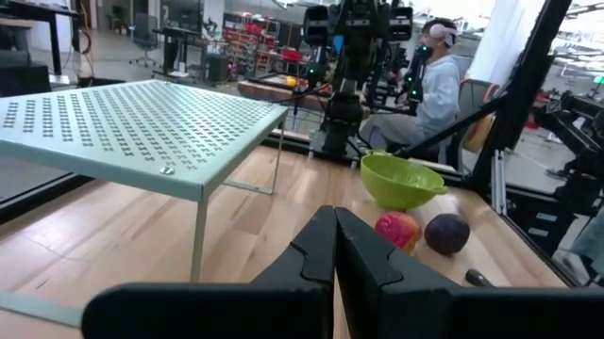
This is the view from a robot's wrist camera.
How far into the scene is pixel (528, 265), counting from the camera (m)?
=> Around 0.47m
depth from camera for pixel (279, 39)
I need it in m.
=> Around 3.50m
Could you estimate how far the table @ (274, 198) is from the camera (m)?
=> Around 0.52m
Verify: pixel (348, 215) has smaller depth from the camera than pixel (490, 24). Yes or no?
=> Yes
what is distance of pixel (75, 59) to the camera
I need it in m.
=> Around 3.49m
Quick one: depth of pixel (313, 234) (m)?
=> Around 0.08m
What depth does the camera see pixel (27, 73) at (m)?
=> Around 2.82m
